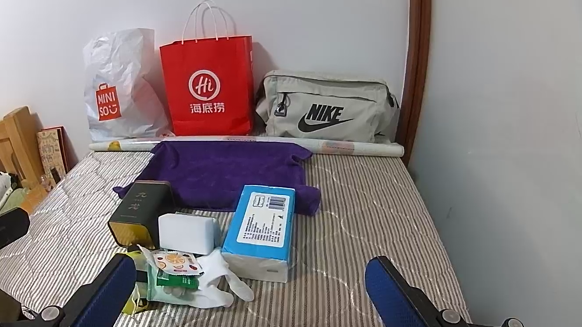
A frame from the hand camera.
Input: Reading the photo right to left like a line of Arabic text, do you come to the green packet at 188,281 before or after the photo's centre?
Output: after
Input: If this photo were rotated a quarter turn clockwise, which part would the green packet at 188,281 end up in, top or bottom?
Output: top
